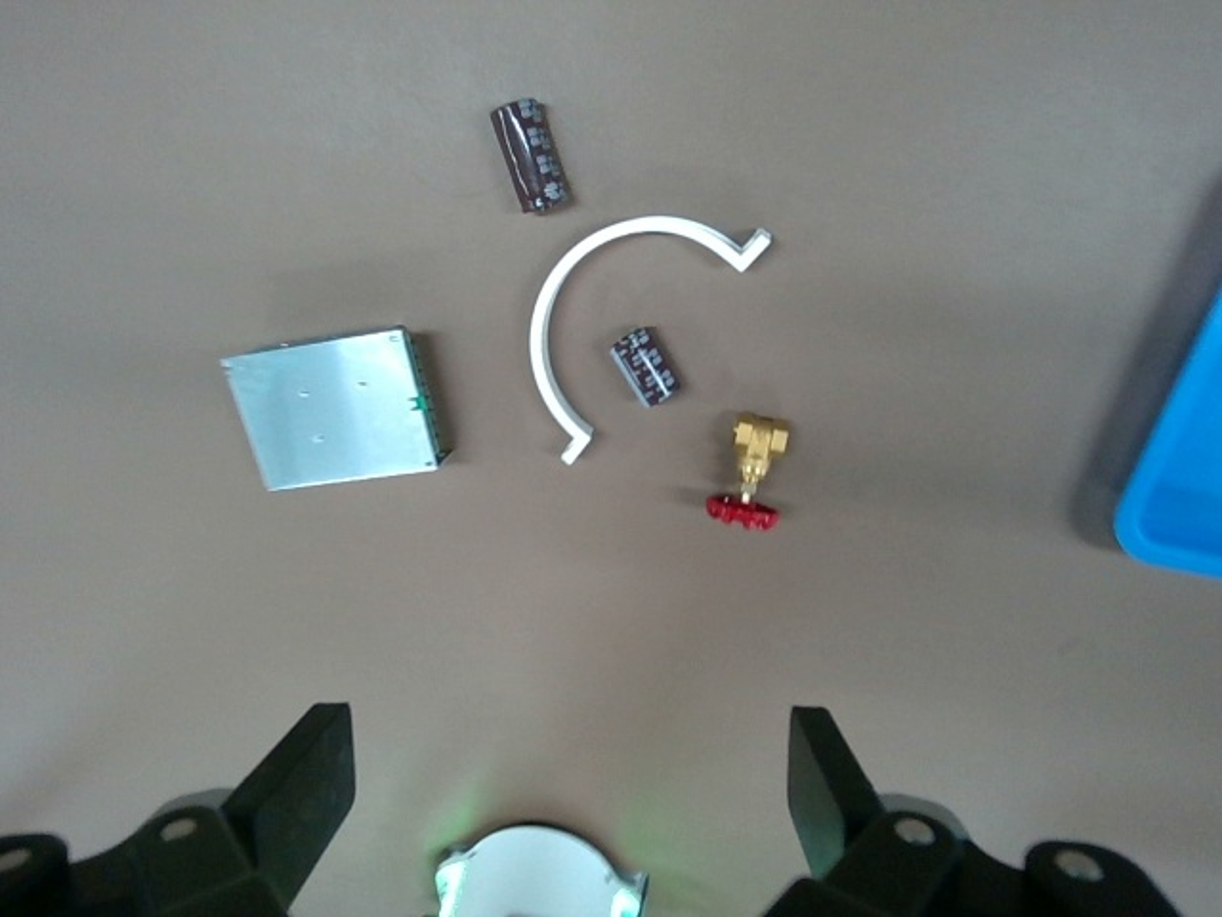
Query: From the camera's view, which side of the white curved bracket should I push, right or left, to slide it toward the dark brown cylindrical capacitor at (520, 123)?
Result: right
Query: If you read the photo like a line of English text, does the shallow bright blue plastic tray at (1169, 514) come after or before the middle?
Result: after
